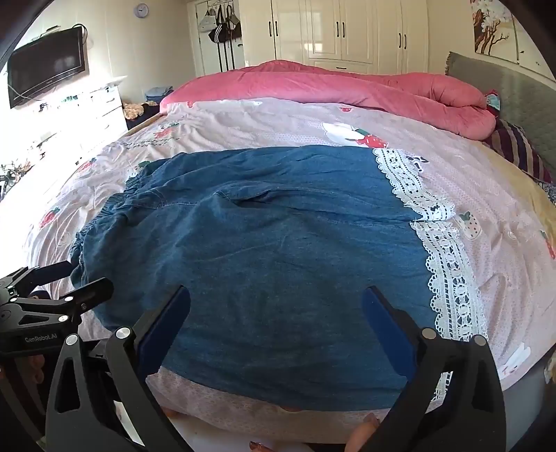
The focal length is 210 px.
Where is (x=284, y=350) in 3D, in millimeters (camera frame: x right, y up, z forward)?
(6, -88, 136)

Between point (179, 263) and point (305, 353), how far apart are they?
0.139 m

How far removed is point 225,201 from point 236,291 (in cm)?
11.0

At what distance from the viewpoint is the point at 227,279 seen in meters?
0.178

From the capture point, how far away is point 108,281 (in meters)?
0.129

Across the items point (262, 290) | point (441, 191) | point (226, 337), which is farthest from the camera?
point (441, 191)

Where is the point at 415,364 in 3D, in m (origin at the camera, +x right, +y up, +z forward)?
(0.049, -0.047, 0.052)

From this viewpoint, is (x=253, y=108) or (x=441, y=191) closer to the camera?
(x=441, y=191)

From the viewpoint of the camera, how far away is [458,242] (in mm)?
172

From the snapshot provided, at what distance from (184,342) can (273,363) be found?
0.234ft

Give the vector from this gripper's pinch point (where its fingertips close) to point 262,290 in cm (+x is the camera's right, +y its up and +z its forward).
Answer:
(-1.2, -1.4, 4.0)

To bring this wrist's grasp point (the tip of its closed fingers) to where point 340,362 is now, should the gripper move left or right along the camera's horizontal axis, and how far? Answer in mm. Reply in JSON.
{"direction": "right", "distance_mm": 45}

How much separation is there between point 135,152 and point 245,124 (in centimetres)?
31.0

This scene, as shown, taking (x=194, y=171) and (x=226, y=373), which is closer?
(x=226, y=373)

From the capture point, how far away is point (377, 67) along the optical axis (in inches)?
71.61

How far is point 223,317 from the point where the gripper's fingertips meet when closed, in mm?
60

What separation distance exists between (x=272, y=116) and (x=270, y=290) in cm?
51.2

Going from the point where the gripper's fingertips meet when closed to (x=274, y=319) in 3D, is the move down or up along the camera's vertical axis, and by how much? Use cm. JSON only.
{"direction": "down", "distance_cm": 3.2}

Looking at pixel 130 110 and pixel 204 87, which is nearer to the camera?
pixel 204 87

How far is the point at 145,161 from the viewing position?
1.282 ft

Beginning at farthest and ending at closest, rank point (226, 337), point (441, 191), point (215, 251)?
point (441, 191)
point (215, 251)
point (226, 337)

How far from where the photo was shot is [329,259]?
0.184 metres

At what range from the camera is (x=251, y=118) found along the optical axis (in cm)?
53.0

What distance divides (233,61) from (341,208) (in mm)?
3450

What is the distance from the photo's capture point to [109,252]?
0.609 ft

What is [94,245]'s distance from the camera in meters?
0.186

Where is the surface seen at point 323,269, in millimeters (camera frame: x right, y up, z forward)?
(41, -34, 177)
